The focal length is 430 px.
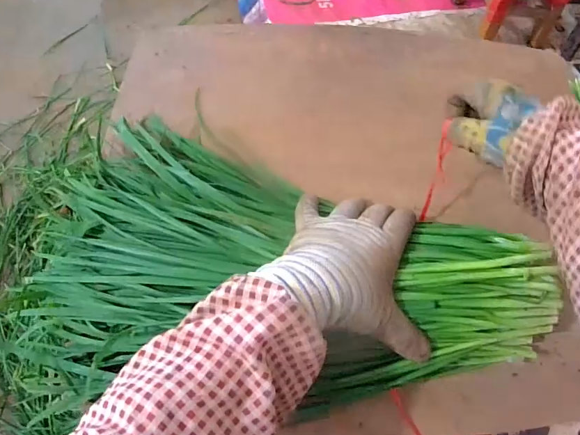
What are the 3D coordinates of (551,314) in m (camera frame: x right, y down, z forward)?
(0.225, 0.085, 0.312)

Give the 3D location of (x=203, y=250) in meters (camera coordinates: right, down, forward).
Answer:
(-0.077, 0.030, 0.378)

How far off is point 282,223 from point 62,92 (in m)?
0.939

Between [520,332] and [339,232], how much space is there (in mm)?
180

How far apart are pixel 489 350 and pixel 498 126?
0.192 metres

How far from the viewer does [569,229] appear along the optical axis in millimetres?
247

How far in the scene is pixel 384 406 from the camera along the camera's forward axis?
36.3cm

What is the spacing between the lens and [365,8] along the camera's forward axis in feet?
3.363

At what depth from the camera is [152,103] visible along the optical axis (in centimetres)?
48.7

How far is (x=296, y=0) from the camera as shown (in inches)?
41.30

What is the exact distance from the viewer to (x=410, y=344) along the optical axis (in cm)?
31.3

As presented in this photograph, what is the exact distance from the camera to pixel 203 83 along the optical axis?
492mm

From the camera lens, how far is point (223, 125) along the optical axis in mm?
472

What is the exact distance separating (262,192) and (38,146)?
830 millimetres

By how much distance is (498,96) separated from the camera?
301mm

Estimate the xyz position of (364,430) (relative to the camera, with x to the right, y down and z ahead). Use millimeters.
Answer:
(66, 196, 354)
